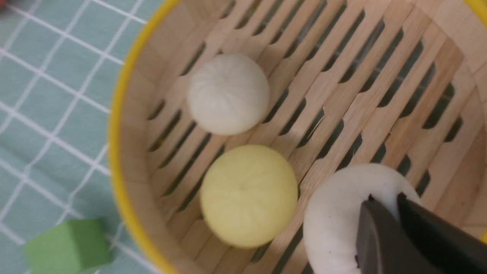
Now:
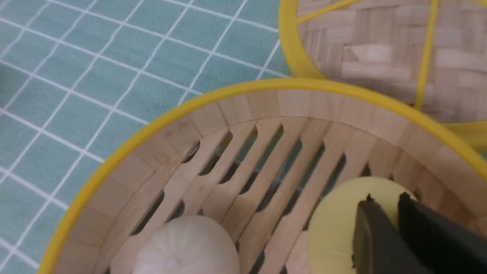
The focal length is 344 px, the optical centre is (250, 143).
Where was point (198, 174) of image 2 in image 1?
[234, 28]
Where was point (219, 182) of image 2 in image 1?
[252, 34]
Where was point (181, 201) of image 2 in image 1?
[220, 50]
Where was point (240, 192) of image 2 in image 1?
[270, 43]
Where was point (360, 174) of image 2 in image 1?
[373, 27]
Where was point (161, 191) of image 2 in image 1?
[203, 42]
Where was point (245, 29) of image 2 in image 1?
out of view
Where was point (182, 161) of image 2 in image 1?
[220, 17]
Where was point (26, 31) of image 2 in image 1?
out of view
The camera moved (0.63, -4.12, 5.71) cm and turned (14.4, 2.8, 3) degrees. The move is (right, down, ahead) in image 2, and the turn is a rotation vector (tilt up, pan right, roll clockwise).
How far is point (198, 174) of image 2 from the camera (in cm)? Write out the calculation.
Match in image 1: (234, 28)
Lens distortion: small
Corrected for the turn = (234, 28) rotated by (-14.4, -2.8, -3) degrees = (215, 120)
Shift in y = 120 - 174 = -54 px
Pixels from centre = 120 - 143 = -23 px
Depth = (focal length * move down - pixels from centre * move ahead) / shift = (344 * (-4.12) - (-23) * 5.71) / (-54) = (-1417.28 - (-131.33)) / (-54) = -1285.95 / (-54) = 23.8 cm
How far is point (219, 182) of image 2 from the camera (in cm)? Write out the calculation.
Match in image 1: (252, 34)
Lens distortion: small
Corrected for the turn = (252, 34) rotated by (-14.4, -2.8, -3) degrees = (232, 124)
Shift in y = 124 - 182 = -58 px
Pixels from centre = 124 - 143 = -19 px
Depth = (focal length * move down - pixels from centre * move ahead) / shift = (344 * (-4.12) - (-19) * 5.71) / (-58) = (-1417.28 - (-108.49)) / (-58) = -1308.79 / (-58) = 22.6 cm
